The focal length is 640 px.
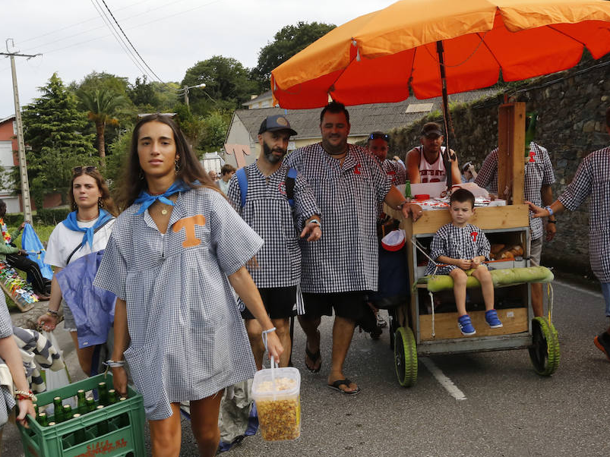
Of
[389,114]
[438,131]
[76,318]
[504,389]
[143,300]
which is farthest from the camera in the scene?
[389,114]

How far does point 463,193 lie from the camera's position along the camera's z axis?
4.98m

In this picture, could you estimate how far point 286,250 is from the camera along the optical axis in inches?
190

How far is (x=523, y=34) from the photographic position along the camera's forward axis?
603 centimetres

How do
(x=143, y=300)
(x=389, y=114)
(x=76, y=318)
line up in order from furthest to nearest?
(x=389, y=114) → (x=76, y=318) → (x=143, y=300)

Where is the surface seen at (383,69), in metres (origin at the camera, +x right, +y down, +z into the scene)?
(0.78, -1.57, 6.43)

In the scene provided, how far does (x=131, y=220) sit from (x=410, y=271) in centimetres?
283

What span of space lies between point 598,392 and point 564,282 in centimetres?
536

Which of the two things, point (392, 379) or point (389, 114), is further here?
point (389, 114)

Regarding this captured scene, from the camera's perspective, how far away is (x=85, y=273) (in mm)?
4043

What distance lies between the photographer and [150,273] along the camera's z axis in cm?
278

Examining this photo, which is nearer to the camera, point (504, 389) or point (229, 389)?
point (229, 389)

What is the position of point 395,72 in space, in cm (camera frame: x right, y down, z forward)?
(91, -157, 654)

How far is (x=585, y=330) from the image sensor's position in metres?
6.50

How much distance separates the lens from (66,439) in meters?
2.84

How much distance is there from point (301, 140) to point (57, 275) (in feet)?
127

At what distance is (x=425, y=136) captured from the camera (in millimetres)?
6559

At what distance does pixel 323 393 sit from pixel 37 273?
23.0 feet

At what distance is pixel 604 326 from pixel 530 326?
6.14 ft

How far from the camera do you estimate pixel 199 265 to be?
279 centimetres

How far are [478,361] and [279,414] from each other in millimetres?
3362

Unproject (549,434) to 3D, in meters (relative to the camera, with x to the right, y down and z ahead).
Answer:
(1.56, 1.31, 3.97)
